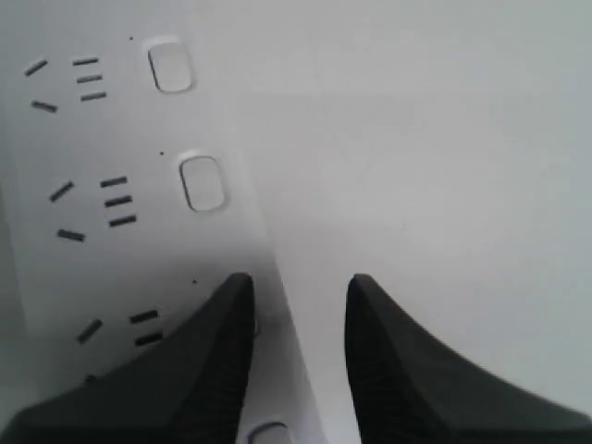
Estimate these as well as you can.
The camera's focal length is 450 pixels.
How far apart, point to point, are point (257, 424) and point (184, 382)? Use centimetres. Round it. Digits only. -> 7
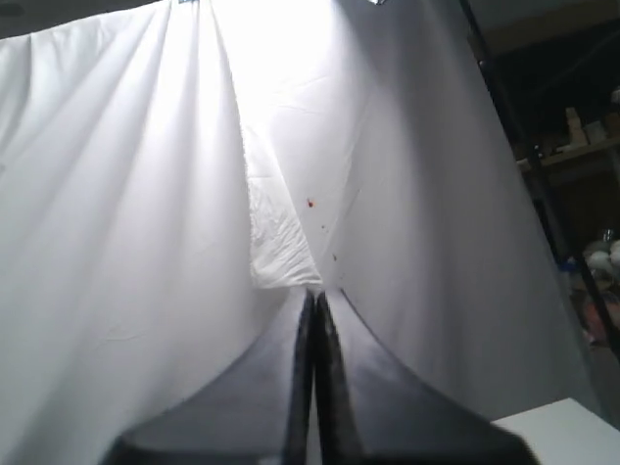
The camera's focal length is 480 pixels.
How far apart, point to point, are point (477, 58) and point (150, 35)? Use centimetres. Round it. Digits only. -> 73
